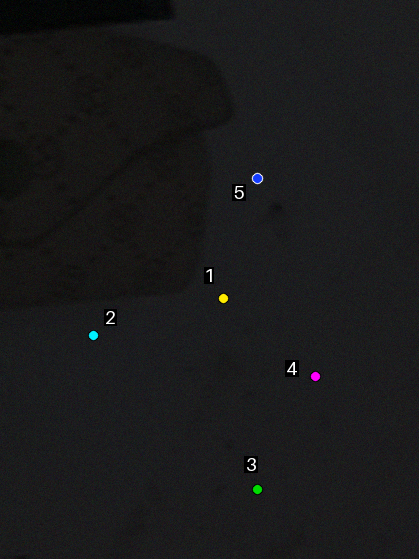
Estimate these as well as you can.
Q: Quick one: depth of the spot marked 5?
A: 9.0 inches
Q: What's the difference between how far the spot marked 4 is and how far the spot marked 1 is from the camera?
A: 1.5 inches
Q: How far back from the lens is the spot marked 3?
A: 9.6 inches
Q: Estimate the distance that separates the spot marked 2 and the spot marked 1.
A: 1.9 inches
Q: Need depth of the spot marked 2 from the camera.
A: 7.5 inches
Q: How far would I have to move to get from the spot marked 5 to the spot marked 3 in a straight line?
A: 3.9 inches
